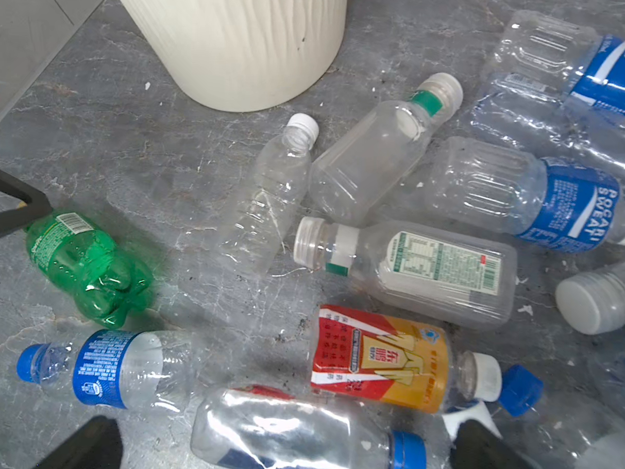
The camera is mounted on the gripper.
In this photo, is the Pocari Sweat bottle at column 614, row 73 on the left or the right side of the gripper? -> right
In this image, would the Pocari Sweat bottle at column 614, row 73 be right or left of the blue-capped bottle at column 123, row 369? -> right
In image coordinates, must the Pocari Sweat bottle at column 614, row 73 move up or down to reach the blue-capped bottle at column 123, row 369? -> down
